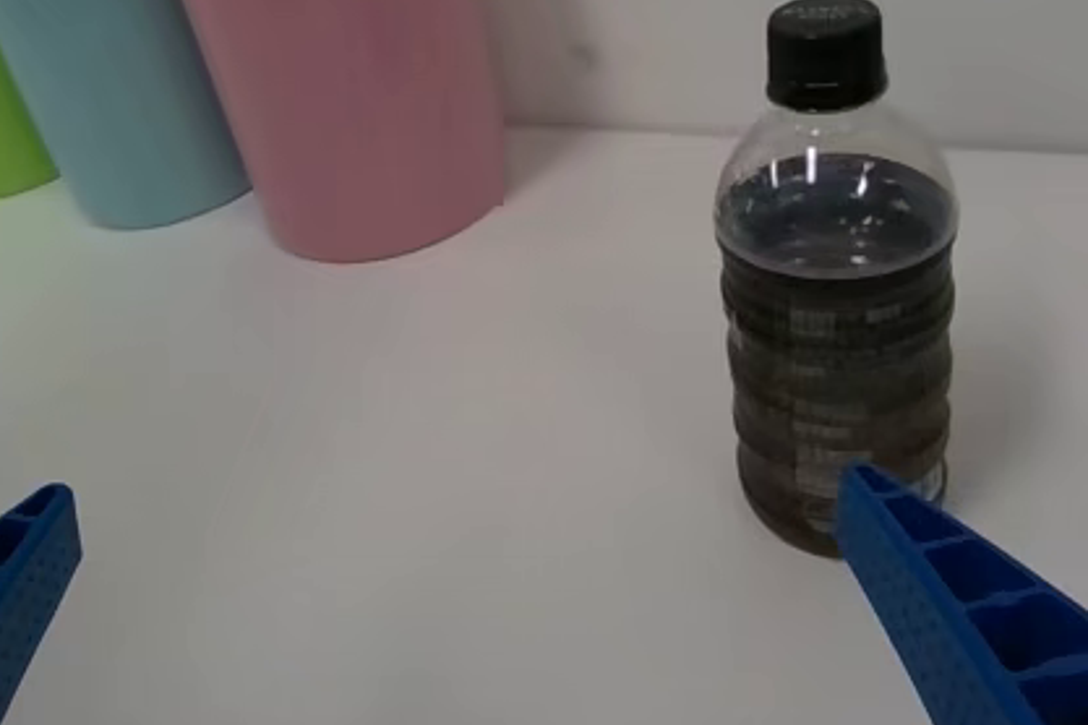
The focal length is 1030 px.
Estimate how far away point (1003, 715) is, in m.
0.093
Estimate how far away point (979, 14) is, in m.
0.502
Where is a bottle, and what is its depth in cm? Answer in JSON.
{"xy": [833, 285], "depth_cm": 28.4}
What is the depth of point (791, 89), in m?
0.277
